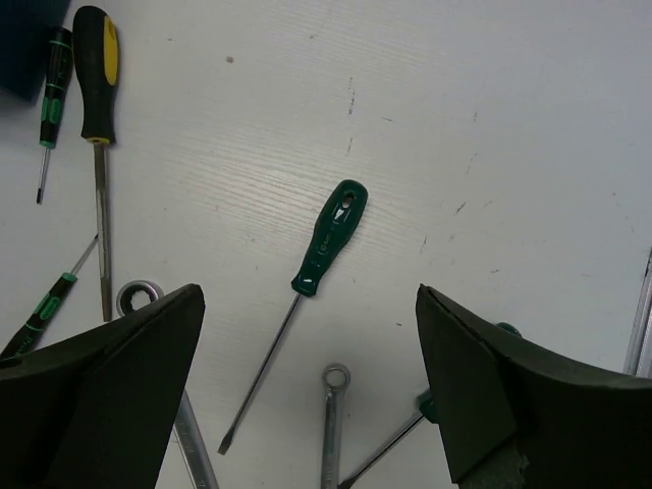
How far ahead along the tool axis is the ratchet wrench near (336, 377) from the TCP? Measure in mm. Number only.
45
Checking alignment with the green-and-black screwdriver near (338, 219): does the arm go left or right?
right
From the wrist camera view, is the black-handled screwdriver near (59, 63) on the gripper's left side?
yep
Is 100 mm more than the distance from the fingertips to the black-and-yellow screwdriver near (94, 30)?
nope
What lateral offset separates the ratchet wrench near (336, 377) from the gripper's fingertips? Measure in mm. Number only. Use signs: + is right.
+15
Is the gripper going to be short of the green-and-black screwdriver near (338, 219) even after moving 200 mm in the direction it points?
nope
What is the depth gap between the gripper fingertips and the black-handled screwdriver near (59, 63), along the approach direction only? Measure in mm. Number only.
246
